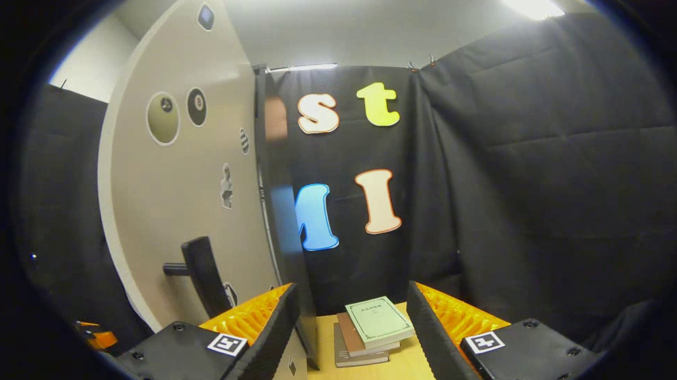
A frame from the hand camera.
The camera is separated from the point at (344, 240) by 0.926 meters.
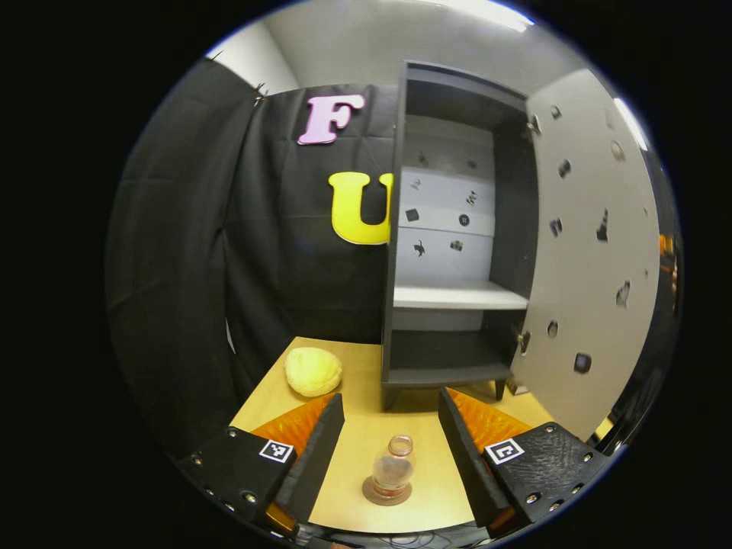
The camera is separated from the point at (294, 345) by 0.961 meters.
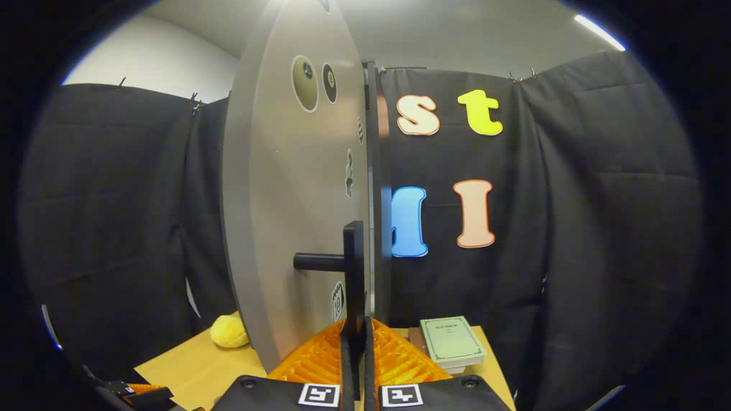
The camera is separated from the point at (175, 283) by 0.776 meters.
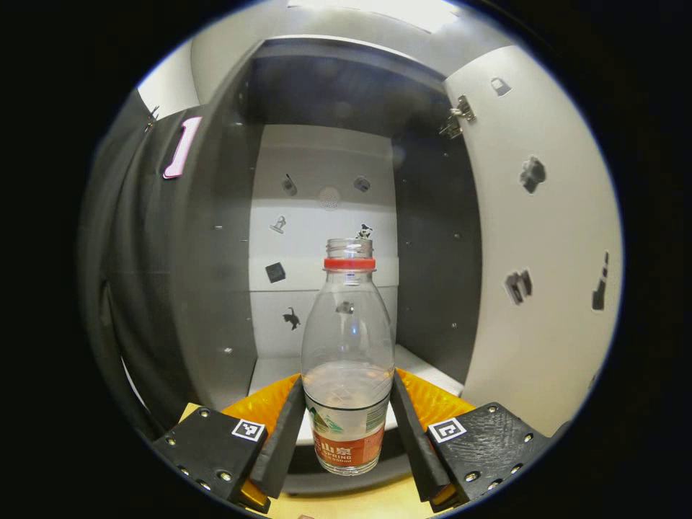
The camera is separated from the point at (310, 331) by 0.116 meters.
